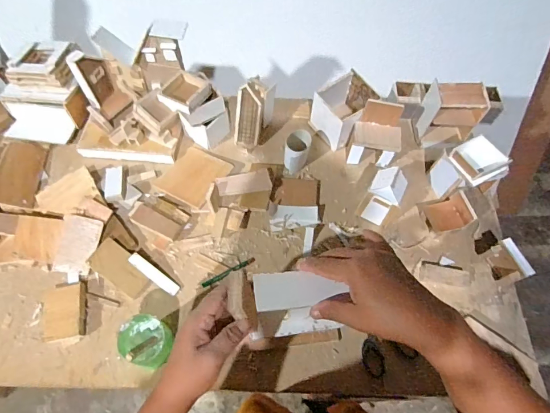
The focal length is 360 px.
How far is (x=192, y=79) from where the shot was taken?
606 mm

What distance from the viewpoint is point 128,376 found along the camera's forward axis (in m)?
0.485

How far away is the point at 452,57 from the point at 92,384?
3.842ft

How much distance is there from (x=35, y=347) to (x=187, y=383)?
26.8 centimetres

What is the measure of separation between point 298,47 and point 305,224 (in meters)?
0.671

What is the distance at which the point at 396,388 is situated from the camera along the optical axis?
1.586 feet

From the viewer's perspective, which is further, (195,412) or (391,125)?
(195,412)

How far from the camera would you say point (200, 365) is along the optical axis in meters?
0.379

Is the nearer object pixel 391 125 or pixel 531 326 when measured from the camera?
pixel 391 125

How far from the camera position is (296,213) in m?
0.605

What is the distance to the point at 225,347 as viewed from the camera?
0.380m

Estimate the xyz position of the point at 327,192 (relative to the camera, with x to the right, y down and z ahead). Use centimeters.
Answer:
(9.2, -2.4, 63.2)

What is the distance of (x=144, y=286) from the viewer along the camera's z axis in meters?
0.543

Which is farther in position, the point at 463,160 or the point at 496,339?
the point at 463,160

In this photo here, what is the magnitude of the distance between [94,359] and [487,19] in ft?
4.047

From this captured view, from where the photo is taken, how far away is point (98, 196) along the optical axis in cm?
58.8

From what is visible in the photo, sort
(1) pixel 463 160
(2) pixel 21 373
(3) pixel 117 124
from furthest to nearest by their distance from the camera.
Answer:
(3) pixel 117 124, (1) pixel 463 160, (2) pixel 21 373

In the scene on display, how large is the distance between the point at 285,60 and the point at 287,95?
9.9 centimetres

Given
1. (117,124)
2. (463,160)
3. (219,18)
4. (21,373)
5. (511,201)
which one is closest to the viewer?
(21,373)

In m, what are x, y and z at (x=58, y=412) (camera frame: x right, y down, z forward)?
(-0.710, 0.676, 1.185)

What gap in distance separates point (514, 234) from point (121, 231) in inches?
63.73

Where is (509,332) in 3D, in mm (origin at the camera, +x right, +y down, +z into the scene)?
(335, 180, 518)

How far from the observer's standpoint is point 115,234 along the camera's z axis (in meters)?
0.575
